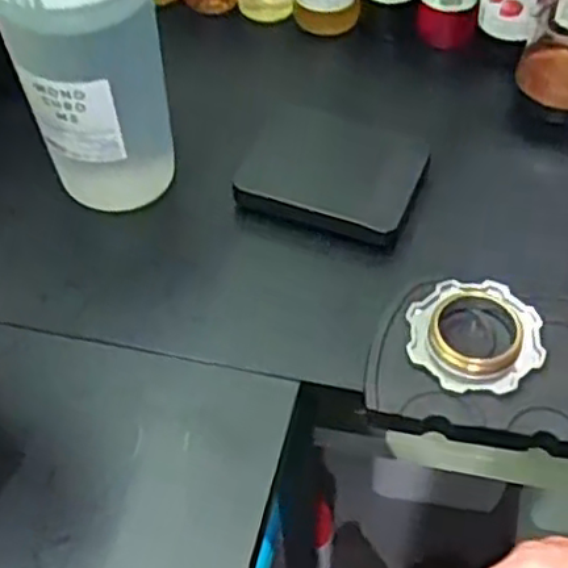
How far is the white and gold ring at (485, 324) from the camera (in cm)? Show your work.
Endpoints: (405, 350), (546, 350)
Actual span ≈ 11.5 cm
Span in pixels = 546 − 405 = 141 px
Focal length ≈ 810 px
Distance = focal length × actual span / span in pixels = 810 × 11.5 / 141 = 66.1 cm
